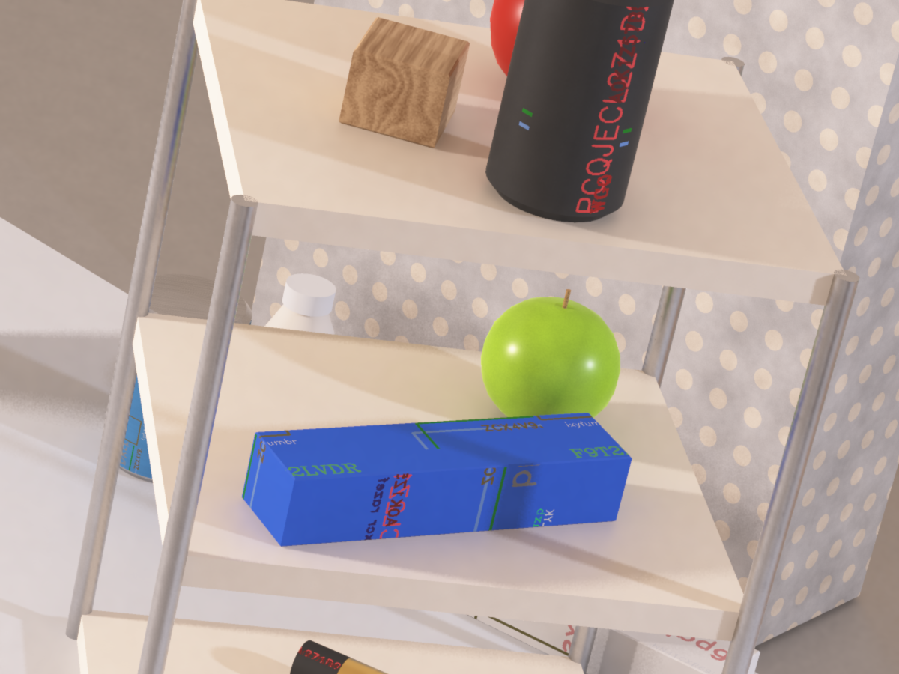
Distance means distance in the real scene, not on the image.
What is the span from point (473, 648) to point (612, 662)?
0.273ft

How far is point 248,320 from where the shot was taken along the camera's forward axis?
2.19 metres

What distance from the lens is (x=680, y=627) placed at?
179.9 cm

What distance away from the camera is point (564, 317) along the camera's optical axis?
190.3 cm

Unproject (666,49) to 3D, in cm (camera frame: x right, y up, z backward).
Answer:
(21.0, 27.9, -356.0)

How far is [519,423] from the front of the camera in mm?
1848

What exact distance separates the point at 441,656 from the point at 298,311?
0.23m

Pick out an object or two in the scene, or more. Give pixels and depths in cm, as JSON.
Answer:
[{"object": "box", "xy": [434, 478], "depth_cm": 178.7}]

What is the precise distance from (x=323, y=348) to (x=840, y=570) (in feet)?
6.23

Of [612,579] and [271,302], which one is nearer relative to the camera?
[612,579]

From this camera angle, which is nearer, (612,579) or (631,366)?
(612,579)

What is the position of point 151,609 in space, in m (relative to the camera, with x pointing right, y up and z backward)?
(-0.142, -0.130, -1.748)

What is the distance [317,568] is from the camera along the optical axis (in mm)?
1754

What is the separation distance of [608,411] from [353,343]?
142 mm

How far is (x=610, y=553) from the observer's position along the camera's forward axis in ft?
5.99

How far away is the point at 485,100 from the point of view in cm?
182.1

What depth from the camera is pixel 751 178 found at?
5.910ft
